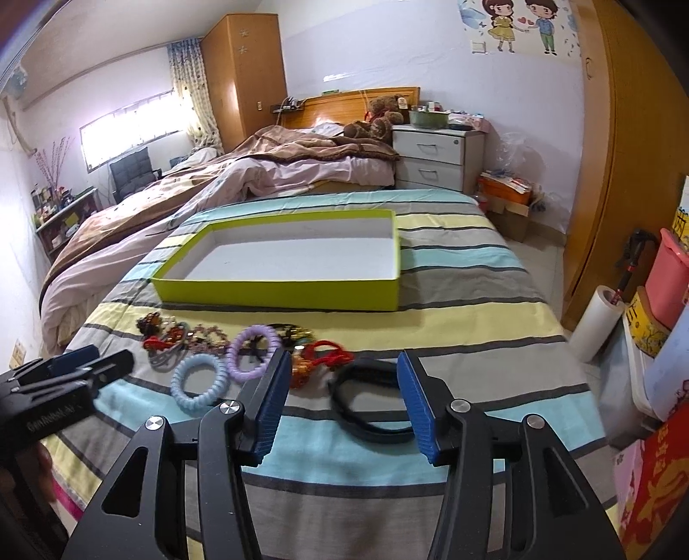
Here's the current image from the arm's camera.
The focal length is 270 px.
**What's the range from the camera to the spot at pixel (x=527, y=305)?**
About 20.6 centimeters.

**What's the range from the camera to the spot at pixel (x=345, y=181)?**
About 110.2 centimeters.

**What's the range from the camera to the spot at pixel (x=380, y=143)?**
About 124.6 centimeters.

**What's the range from the camera to the spot at pixel (x=492, y=203)?**
About 121.0 centimeters.

**What's the range from the camera to the spot at pixel (x=273, y=252)?**
About 32.7 centimeters.

**What's the range from the camera to the spot at pixel (x=185, y=356)?**
About 20.4 centimeters.

**So how far away from us is the spot at pixel (x=329, y=324) in this picture?**
About 22.2 centimeters.

**Based on this photo, what's the distance between the spot at pixel (x=329, y=324) and the spot at pixel (x=527, y=305)?**
About 18.8 centimeters.

